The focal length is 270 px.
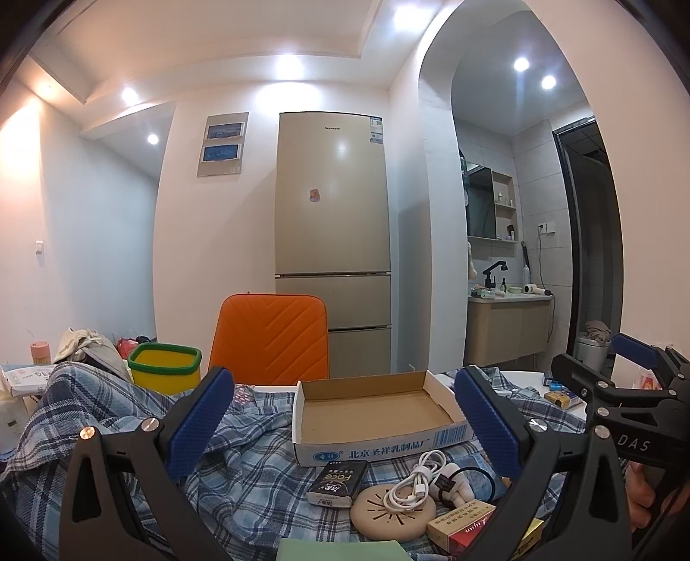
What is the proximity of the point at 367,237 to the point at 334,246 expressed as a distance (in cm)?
15.6

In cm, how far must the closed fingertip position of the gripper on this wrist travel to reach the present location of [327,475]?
19.2

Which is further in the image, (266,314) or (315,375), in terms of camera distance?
(266,314)

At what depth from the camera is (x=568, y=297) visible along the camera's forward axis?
146.1 cm

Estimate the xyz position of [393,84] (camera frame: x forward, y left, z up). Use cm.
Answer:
(156.3, -37.2, 159.6)

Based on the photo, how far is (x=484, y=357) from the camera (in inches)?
55.32

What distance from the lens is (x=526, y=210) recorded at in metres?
1.86

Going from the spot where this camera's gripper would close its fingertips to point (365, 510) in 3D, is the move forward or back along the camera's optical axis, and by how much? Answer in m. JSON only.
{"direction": "forward", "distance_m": 0.052}

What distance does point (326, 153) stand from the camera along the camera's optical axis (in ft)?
3.67

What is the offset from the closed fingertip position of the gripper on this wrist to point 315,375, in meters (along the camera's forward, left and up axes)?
(0.537, 0.078, -0.186)

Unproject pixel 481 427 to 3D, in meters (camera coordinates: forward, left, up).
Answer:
(0.081, -0.051, -0.051)

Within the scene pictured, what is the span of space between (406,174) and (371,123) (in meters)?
0.50

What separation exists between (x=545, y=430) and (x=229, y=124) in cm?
207.9

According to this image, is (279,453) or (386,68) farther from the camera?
(386,68)

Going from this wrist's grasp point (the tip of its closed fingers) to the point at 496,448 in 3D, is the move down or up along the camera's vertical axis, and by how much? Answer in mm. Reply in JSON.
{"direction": "down", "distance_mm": 19}

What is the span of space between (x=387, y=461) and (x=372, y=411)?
0.419 ft

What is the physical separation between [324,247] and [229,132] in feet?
4.00

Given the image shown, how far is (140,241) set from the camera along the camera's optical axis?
8.554ft

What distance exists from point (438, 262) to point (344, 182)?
0.63 m

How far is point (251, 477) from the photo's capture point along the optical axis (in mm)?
240

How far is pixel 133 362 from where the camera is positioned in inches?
12.95

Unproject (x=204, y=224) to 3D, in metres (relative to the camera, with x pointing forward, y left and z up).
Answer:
(1.511, 0.913, 0.432)

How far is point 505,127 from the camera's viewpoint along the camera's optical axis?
5.711 feet

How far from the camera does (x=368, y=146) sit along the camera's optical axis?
1.16 metres

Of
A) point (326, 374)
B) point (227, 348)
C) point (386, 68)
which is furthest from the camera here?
point (386, 68)

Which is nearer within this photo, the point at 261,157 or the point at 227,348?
the point at 227,348

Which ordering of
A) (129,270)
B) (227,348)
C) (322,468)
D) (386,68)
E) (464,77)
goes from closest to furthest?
(322,468)
(227,348)
(464,77)
(386,68)
(129,270)
